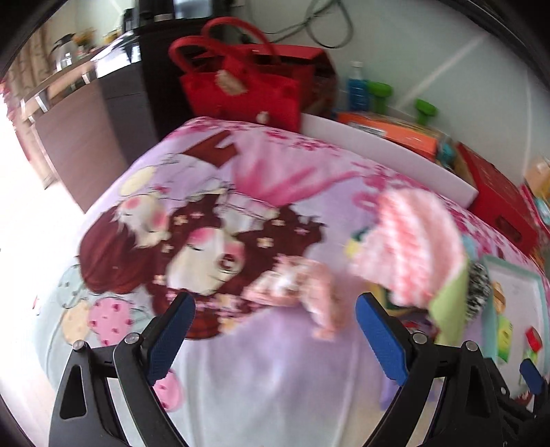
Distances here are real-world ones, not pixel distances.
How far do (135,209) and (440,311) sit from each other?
1.127 feet

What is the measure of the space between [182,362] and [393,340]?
0.551 feet

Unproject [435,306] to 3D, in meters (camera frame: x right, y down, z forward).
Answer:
(0.129, 0.056, 0.126)

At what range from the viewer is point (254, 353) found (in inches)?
6.32

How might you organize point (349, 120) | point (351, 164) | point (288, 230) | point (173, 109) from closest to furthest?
point (288, 230) < point (351, 164) < point (349, 120) < point (173, 109)

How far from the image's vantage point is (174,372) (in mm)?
143

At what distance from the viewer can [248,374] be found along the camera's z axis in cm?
14.9

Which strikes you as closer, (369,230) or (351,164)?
(369,230)

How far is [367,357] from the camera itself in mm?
156

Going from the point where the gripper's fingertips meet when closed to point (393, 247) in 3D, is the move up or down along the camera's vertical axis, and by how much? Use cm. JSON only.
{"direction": "up", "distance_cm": 2.5}

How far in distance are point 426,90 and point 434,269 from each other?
606 millimetres

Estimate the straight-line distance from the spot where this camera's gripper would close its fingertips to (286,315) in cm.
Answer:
6.3

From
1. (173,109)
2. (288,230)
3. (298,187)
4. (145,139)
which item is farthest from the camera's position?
(145,139)

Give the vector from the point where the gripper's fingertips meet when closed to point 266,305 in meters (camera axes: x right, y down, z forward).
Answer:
(-0.007, 0.028, 0.055)

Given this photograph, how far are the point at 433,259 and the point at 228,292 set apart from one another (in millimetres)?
185

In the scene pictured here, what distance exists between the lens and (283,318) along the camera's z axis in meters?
0.179

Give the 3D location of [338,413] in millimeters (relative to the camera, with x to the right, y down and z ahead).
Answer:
(55, 150, 127)

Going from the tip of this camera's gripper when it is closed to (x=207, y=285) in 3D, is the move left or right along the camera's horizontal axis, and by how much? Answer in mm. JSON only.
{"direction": "left", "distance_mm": 65}

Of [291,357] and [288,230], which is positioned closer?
[291,357]

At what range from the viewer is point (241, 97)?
372 mm

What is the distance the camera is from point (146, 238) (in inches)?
8.58

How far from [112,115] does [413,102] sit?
961mm

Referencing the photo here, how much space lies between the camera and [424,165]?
309mm

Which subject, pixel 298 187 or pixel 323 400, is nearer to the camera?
pixel 323 400

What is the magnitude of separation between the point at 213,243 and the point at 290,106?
297mm

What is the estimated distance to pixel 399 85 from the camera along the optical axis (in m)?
0.420

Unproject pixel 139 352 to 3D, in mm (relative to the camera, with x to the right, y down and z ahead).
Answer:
(-51, 44, 59)
